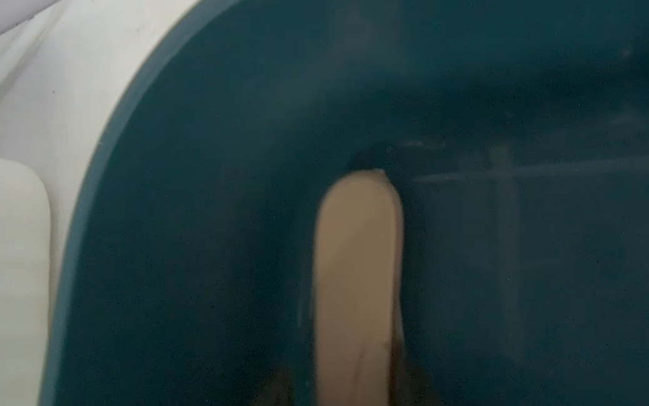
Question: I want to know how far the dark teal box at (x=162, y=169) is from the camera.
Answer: From the lens, the dark teal box at (x=162, y=169) is about 0.088m away.

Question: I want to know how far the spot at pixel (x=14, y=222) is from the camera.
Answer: From the lens, the spot at pixel (x=14, y=222) is about 0.198m away.

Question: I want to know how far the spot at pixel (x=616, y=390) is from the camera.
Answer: From the lens, the spot at pixel (x=616, y=390) is about 0.084m away.

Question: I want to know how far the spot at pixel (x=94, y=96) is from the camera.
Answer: From the lens, the spot at pixel (x=94, y=96) is about 0.219m away.

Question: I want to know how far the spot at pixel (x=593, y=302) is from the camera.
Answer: From the lens, the spot at pixel (x=593, y=302) is about 0.087m away.

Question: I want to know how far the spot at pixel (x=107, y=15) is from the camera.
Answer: From the lens, the spot at pixel (x=107, y=15) is about 0.224m away.

